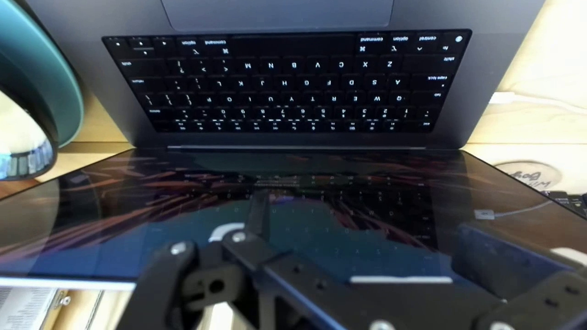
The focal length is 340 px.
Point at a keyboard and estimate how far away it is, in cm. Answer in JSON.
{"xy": [286, 83], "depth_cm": 28.7}
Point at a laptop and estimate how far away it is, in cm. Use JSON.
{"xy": [304, 101], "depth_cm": 30.3}
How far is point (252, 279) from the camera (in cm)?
10.1
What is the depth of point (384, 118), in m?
0.315
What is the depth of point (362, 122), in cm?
32.2
